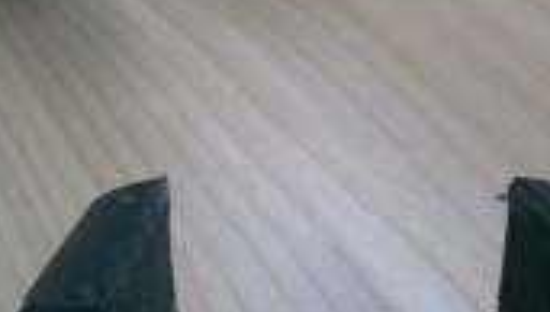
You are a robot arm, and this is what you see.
- How far does the surface at [165, 53] lie from the point of view of this shot? No need to be exact.
- 19 centimetres
- Which has the larger distance to the camera, the surface at [146, 133] or the surface at [85, 287]?
- the surface at [146, 133]
- What's the distance from my viewpoint to the surface at [455, 249]? No need to be exact.
- 15 centimetres
- Let me know the depth of the surface at [371, 127]. No need to be exact.
- 17 centimetres
- Less than 25 centimetres between the lens and the surface at [14, 239]?
- yes
